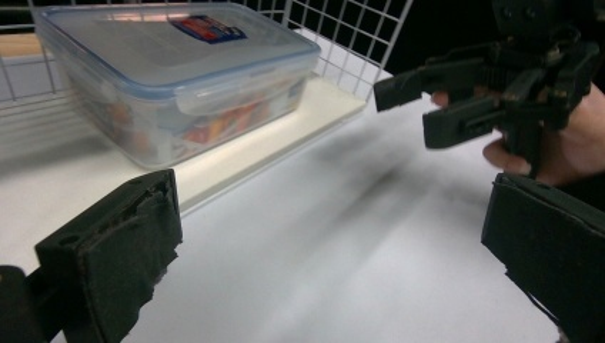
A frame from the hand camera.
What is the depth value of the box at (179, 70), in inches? ~7.7 inches
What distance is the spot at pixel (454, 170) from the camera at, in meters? ~0.353 meters
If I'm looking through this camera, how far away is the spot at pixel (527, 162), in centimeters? ~24.0 centimeters
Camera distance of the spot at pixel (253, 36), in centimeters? ~26.7 centimeters
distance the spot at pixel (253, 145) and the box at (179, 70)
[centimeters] ~9.8 centimeters
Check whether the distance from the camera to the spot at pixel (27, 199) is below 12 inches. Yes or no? Yes
